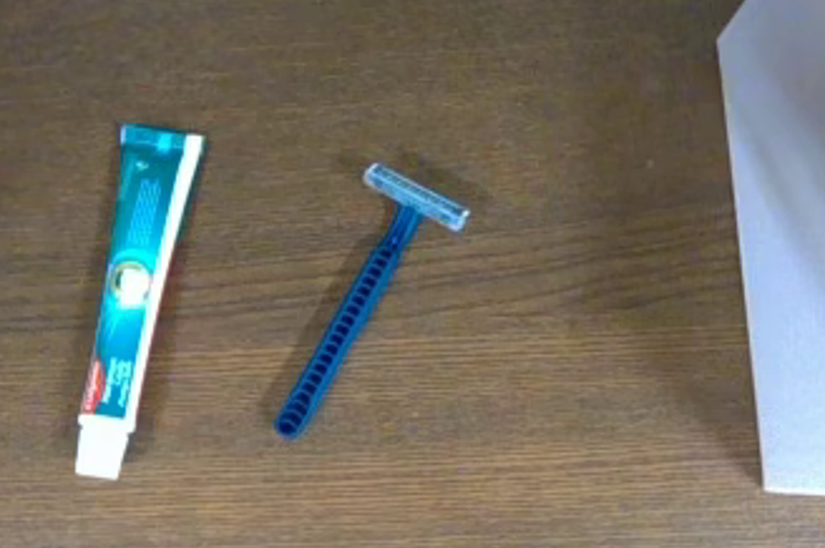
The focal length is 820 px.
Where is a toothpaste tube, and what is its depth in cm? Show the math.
Position in the image: (162, 152)
Opposite edges: (111, 479), (163, 131)
Size in the image = √((163 − 111)² + (479 − 131)²) = 352 px
True size ≈ 14.5 cm
Distance from the camera = focal length × true size ÷ size in the image = 820 × 14.5 ÷ 352 = 33.8 cm
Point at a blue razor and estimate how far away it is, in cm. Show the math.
Position in the image: (418, 202)
Opposite edges: (295, 439), (421, 187)
Size in the image = √((421 − 295)² + (439 − 187)²) = 282 px
True size ≈ 11.1 cm
Distance from the camera = focal length × true size ÷ size in the image = 820 × 11.1 ÷ 282 = 32.3 cm
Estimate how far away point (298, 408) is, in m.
0.323
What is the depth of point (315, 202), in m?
0.342
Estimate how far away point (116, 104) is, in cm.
35.2
